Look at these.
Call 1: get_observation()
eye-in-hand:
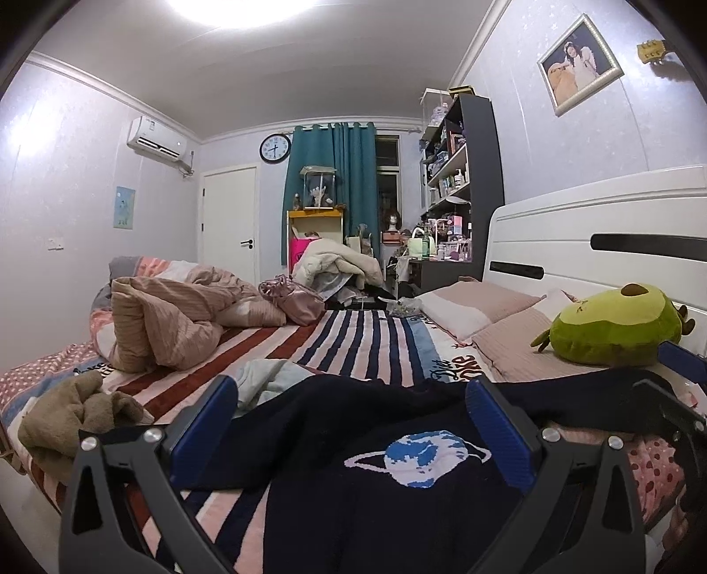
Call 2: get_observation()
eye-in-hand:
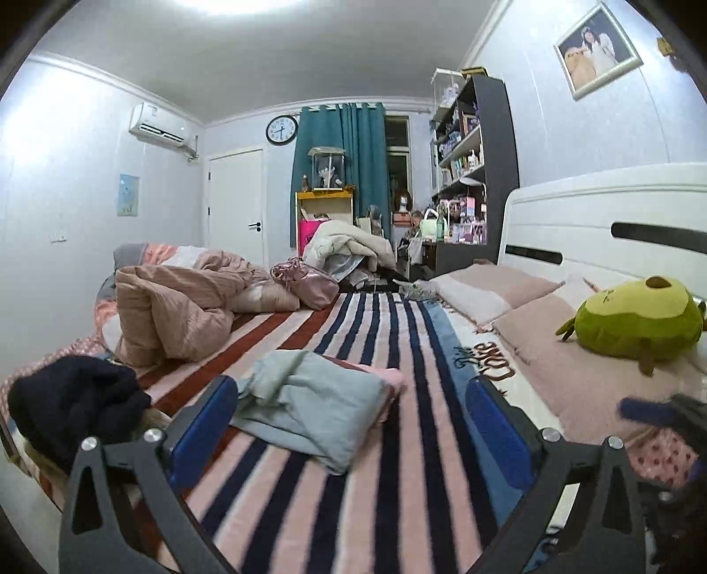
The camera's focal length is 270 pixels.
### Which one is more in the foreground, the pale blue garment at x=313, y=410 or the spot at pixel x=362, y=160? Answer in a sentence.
The pale blue garment at x=313, y=410 is in front.

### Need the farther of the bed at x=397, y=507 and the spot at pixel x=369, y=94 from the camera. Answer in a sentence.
The spot at pixel x=369, y=94 sits farther back.

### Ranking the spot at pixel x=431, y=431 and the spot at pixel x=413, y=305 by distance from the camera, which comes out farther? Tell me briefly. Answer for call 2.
Looks like the spot at pixel x=413, y=305.

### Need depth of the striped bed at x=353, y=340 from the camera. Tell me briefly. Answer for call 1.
Estimated at 102.9 cm.

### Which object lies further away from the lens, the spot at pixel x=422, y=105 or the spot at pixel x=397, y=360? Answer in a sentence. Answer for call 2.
The spot at pixel x=422, y=105 is farther.

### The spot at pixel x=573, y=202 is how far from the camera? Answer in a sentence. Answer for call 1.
I'd say 72.5 cm.

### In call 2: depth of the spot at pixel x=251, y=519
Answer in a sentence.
The spot at pixel x=251, y=519 sits about 23.5 cm away.

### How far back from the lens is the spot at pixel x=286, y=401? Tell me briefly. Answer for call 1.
41.6 cm from the camera.

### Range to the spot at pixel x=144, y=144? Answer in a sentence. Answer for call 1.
The spot at pixel x=144, y=144 sits about 181.2 cm away.

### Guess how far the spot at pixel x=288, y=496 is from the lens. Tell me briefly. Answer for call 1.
About 28.2 cm from the camera.

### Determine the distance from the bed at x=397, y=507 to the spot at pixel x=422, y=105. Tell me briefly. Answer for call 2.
Close to 368.2 cm.

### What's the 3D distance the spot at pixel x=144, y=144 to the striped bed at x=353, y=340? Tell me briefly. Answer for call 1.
Roughly 288.8 cm.

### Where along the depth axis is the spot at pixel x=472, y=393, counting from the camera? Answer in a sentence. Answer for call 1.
It's roughly 10.3 cm from the lens.

